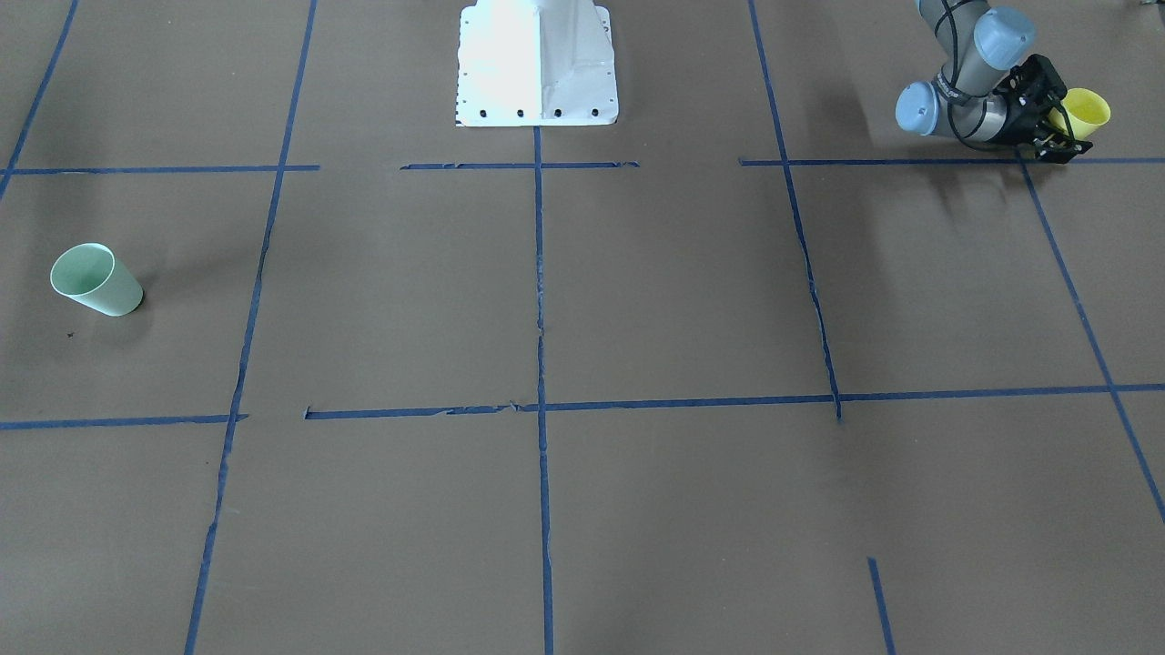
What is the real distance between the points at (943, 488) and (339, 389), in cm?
80.1
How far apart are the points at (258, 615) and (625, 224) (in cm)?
70.0
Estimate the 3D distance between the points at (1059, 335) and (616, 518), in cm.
70.4
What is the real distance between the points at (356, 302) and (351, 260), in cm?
7.3
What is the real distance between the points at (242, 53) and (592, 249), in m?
0.70
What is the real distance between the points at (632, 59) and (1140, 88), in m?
0.92
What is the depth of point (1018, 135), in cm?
98.6
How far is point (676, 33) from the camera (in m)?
1.13
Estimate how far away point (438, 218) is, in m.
0.95
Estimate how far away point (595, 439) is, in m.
0.82
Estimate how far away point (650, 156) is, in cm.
101.4
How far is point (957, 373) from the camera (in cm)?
88.2
